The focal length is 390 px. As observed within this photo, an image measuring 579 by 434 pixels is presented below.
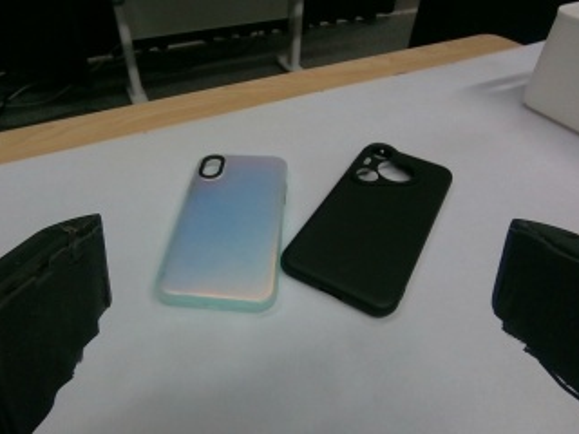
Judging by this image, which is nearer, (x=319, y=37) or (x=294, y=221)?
(x=294, y=221)

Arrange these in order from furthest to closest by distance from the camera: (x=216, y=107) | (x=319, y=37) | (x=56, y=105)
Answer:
(x=319, y=37)
(x=56, y=105)
(x=216, y=107)

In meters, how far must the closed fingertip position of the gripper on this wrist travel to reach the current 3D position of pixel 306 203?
0.195

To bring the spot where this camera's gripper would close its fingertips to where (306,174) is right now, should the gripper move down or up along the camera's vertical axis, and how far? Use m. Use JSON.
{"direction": "up", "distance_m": 0.044}

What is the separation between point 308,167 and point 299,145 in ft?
0.110

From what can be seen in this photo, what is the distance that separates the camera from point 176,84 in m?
1.802

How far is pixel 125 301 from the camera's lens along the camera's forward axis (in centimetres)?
23.3

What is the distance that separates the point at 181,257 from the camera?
0.817 ft

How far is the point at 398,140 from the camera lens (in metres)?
0.380

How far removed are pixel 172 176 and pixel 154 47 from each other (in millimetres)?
1976

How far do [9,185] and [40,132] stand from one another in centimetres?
11.5

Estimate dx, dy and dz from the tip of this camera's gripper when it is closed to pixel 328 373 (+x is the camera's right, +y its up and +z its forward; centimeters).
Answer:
(1.8, -7.6, 9.6)

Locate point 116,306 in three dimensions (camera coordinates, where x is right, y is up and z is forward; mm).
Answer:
(-104, -54, 230)

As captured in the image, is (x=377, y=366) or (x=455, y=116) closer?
(x=377, y=366)

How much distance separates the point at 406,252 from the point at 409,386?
0.285 ft

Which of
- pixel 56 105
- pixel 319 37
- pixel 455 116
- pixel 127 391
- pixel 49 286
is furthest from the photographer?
pixel 319 37

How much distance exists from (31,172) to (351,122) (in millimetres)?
296

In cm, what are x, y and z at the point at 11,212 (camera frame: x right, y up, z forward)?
(-20.9, 0.3, 28.0)

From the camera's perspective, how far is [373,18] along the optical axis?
100.65 inches

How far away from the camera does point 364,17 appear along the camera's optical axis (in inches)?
99.15

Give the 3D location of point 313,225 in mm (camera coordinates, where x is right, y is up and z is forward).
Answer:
(16, -6, 275)

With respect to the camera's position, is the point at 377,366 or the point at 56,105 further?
the point at 56,105

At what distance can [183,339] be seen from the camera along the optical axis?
0.218 meters

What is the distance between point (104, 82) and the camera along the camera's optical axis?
177.7 centimetres

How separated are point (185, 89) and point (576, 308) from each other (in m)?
1.881

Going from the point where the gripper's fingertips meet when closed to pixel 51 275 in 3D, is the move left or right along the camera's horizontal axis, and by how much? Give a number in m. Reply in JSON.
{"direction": "left", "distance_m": 0.042}

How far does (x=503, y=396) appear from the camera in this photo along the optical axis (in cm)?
20.8
